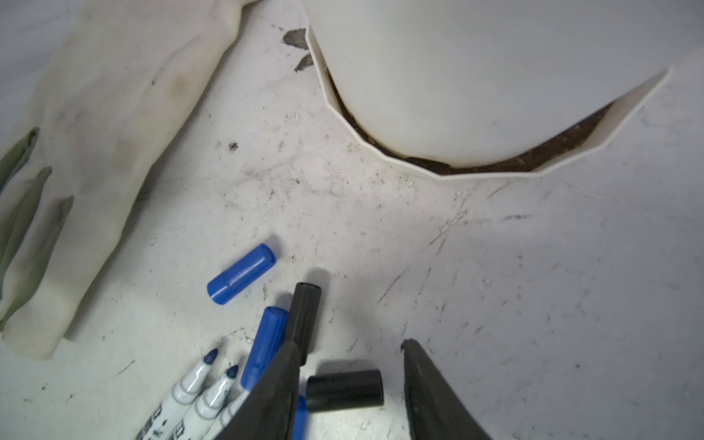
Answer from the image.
**I need the blue cap at pixel 257,261 at the beige glove at pixel 123,83. Do I move it left or right in the picture?**
Left.

**On the screen, to get to the blue cap at pixel 257,261, which vertical direction does the beige glove at pixel 123,83 need to take?**
Down.

**From the beige glove at pixel 123,83, in which camera directions and by how much does the black cap at pixel 341,390 lie? Left/right, up/down, forward/back please.**
13.7 cm to the right; 14.9 cm down; 4.3 cm back.

